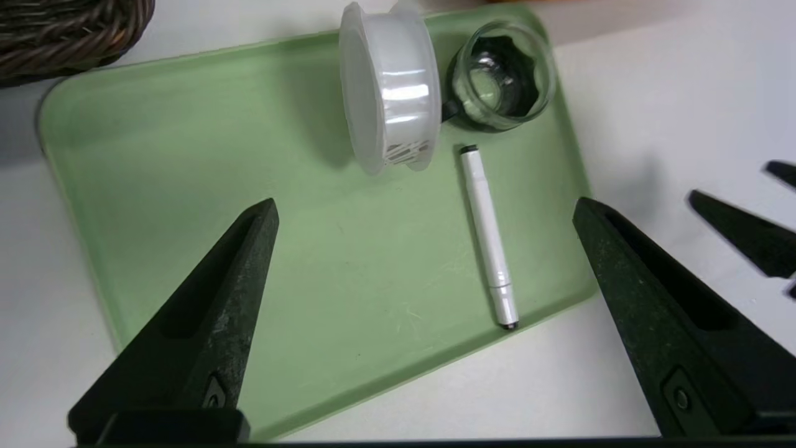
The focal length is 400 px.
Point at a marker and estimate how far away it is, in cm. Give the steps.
Pixel: (488, 236)
Edges: (467, 146), (510, 329)
Span in the image = √((510 - 467)² + (329 - 146)²) = 188 px
Actual span ≈ 15.6 cm
Depth = focal length × actual span / span in the image = 400 × 15.6 / 188 = 33.2 cm
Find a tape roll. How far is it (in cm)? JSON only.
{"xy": [388, 88], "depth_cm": 21.8}
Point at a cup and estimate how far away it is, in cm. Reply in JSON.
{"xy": [501, 84], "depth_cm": 33.9}
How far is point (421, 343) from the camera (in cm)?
32.4
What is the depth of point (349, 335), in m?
0.31
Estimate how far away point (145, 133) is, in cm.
27.5
